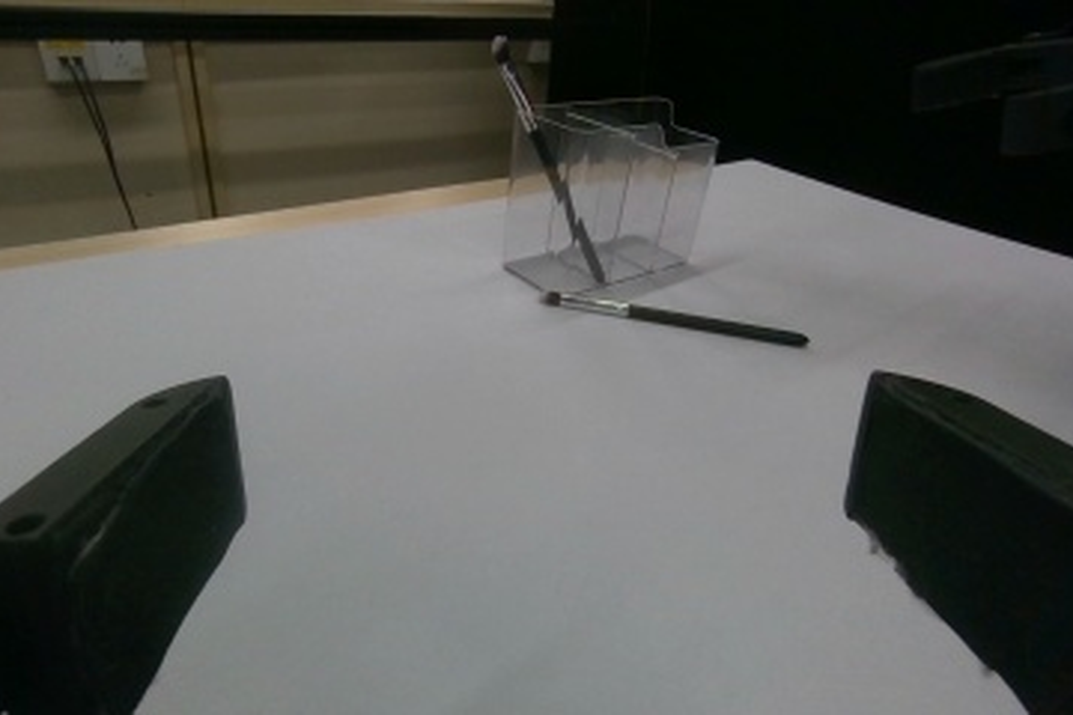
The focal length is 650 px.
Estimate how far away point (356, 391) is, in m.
0.297
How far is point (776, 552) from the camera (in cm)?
23.1
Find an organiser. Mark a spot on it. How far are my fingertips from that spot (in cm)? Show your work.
Where the fingertips would meet: at (536, 400), depth ≈ 11.4 cm
Organiser: at (630, 162), depth ≈ 36.6 cm
Ahead = object depth - fingertip depth = 36.6 - 11.4 = 25.2 cm
Right of the fingertips ≈ 7.5 cm
Down from the fingertips ≈ -11.9 cm
Total distance = √(ahead² + right² + down²) = √(25.2² + 7.5² + (-11.9)²) = 28.9 cm
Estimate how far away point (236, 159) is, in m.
1.459
